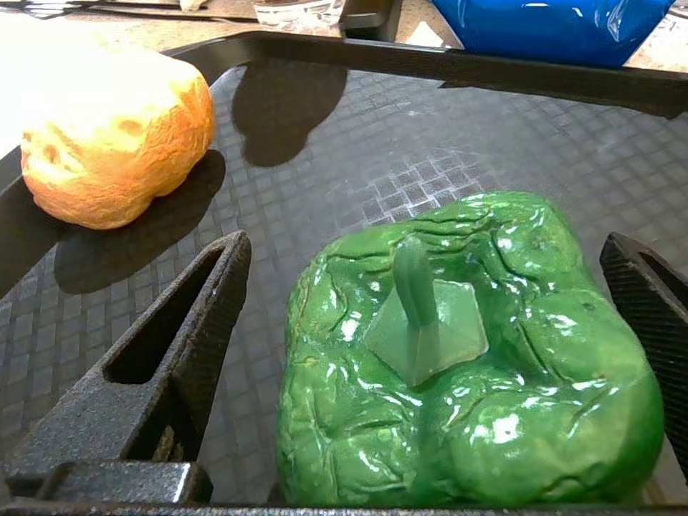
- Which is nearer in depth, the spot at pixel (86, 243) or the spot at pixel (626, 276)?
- the spot at pixel (626, 276)
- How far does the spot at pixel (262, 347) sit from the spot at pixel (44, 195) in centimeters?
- 12.2 cm
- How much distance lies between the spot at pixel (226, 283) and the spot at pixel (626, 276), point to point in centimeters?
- 9.4 cm
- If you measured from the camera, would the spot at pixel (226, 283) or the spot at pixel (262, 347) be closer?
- the spot at pixel (226, 283)
